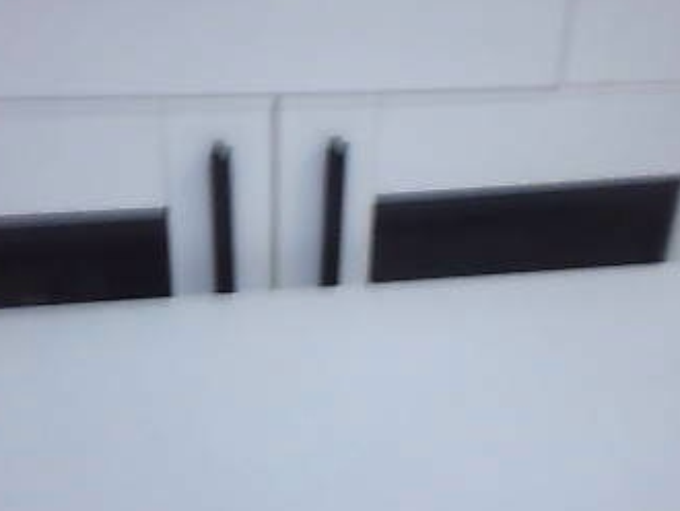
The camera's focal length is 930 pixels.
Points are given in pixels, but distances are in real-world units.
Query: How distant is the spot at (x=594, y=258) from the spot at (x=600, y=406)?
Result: 24.7 cm
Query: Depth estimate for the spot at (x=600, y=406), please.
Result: 50.8 cm
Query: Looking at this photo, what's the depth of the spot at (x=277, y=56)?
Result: 59.1 cm
